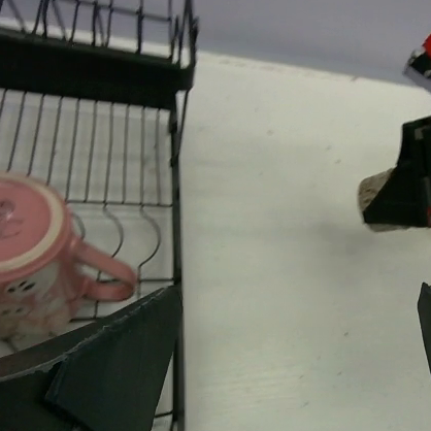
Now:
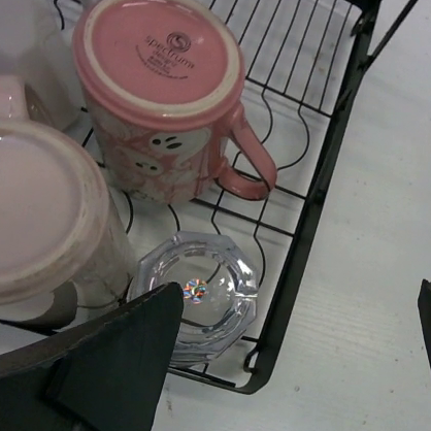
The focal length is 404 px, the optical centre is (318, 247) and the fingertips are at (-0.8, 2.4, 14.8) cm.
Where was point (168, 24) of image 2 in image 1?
out of view
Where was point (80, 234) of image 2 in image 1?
out of view
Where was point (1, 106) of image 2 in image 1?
out of view
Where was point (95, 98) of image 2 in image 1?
out of view
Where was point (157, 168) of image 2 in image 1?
[23, 309]
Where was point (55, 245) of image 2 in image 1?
out of view
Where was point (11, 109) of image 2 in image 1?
out of view
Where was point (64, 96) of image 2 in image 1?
out of view
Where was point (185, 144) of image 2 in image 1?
[38, 282]
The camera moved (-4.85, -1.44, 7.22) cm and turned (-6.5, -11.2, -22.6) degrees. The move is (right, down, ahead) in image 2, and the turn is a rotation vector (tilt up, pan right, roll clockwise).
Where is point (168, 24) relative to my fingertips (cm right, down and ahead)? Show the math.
In image 1: out of view, so can't triangulate
Depth ≈ 21.5 cm
Right of the camera ≈ -8.1 cm
Down from the camera ≈ -12.1 cm
Offset = (right, down, depth) - fingertips = (-8.1, -12.1, 21.5) - (-0.8, 2.4, 14.8) = (-7.3, -14.5, 6.7) cm
Would closing now pinch that exact spot? no
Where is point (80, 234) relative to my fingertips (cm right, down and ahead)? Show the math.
In image 1: out of view, so can't triangulate
Depth ≈ 17.5 cm
Right of the camera = (x - centre x) · depth / focal length = (80 - 318) · 17.5 / 404 = -10.3 cm
Down from the camera = (y - centre y) · depth / focal length = (234 - 247) · 17.5 / 404 = -0.6 cm
Offset = (right, down, depth) - fingertips = (-10.3, -0.6, 17.5) - (-0.8, 2.4, 14.8) = (-9.5, -3.0, 2.7) cm
Would closing now pinch that exact spot? no
